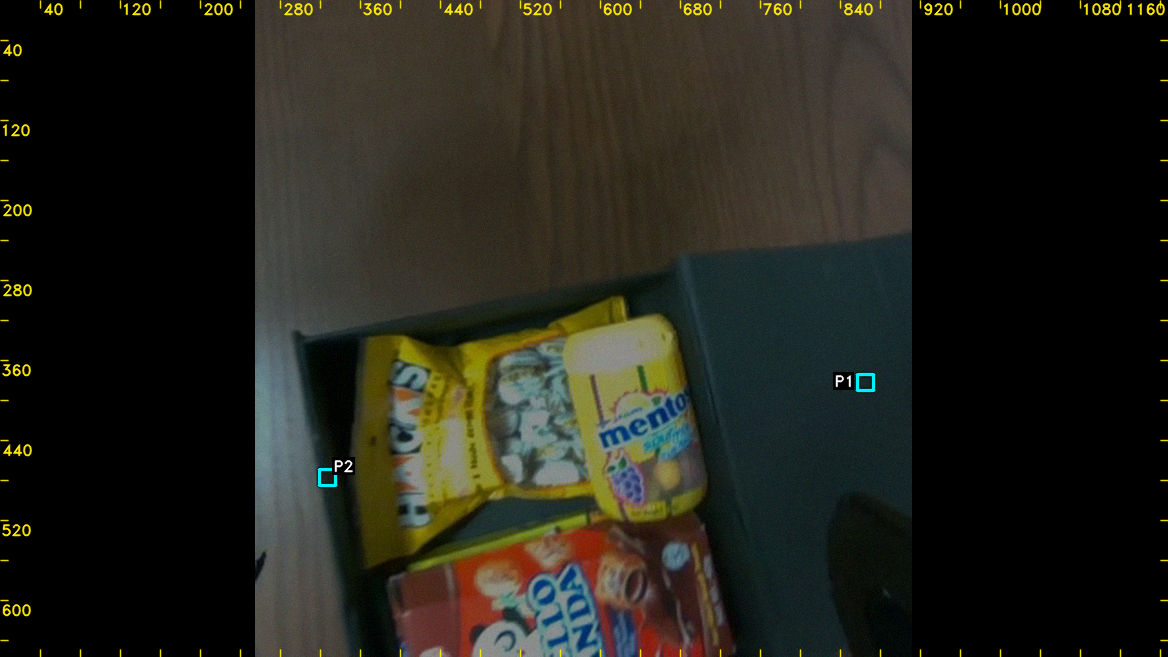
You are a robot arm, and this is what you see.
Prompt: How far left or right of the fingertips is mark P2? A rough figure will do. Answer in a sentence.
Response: The horizontal offset in the image from the tool tip to mark P2 is 0.09 m to the left.

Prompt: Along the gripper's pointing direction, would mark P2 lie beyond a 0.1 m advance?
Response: yes

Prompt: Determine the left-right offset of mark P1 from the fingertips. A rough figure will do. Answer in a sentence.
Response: Relative to the jaws, the side-to-side position of mark P1 is 0.20 m to the right.

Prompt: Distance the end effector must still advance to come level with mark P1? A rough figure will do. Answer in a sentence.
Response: The fingertips would come level with mark P1 after a forward move of 0.23 m.

